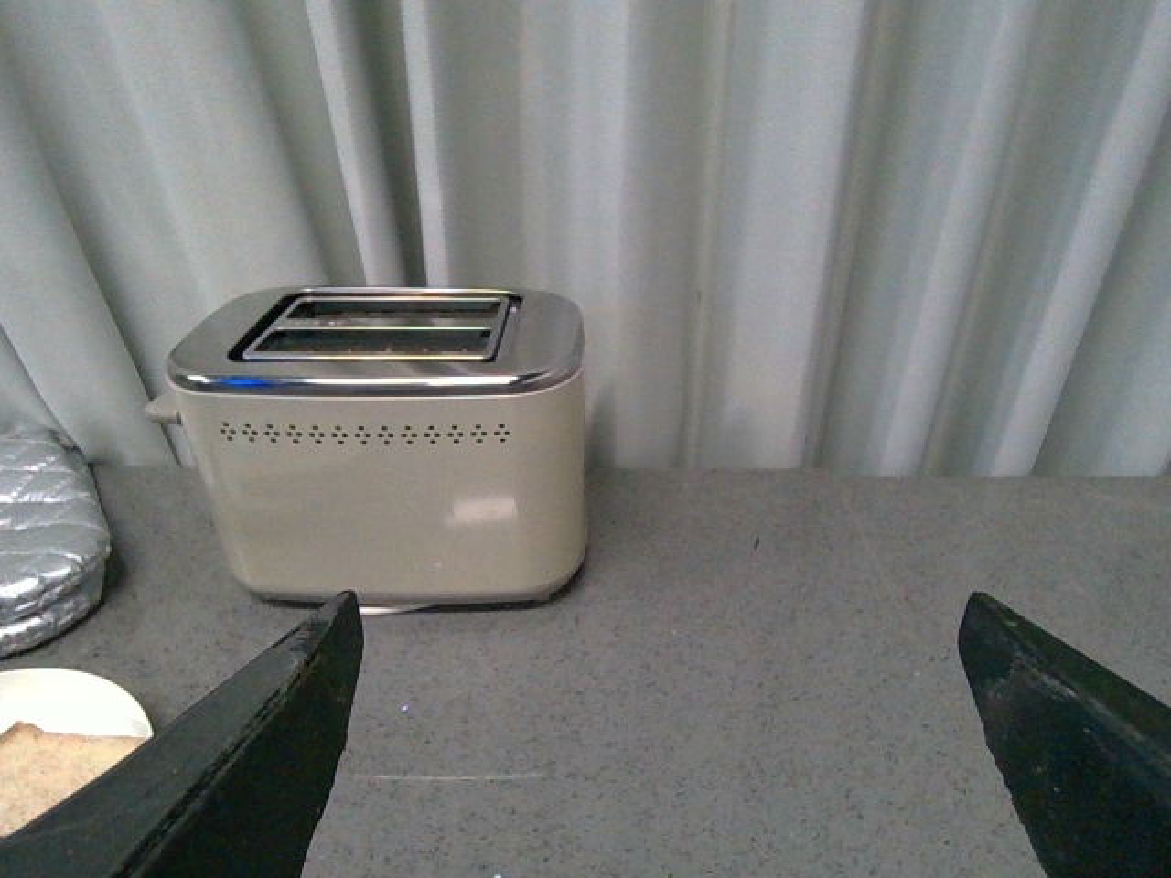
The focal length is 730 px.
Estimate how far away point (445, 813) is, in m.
0.373
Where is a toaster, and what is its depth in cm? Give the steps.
Pixel: (388, 434)
Edge pixels: (191, 447), (582, 447)
Span in the image = 582 - 191 = 391 px
True span: about 23.8 cm
Depth = focal length * true span / span in the image = 730 * 23.8 / 391 = 44.4 cm
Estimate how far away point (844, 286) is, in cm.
61.4
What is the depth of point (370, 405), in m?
0.409
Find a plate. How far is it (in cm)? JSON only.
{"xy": [66, 703], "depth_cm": 42.4}
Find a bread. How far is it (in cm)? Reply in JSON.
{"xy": [46, 767], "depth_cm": 38.8}
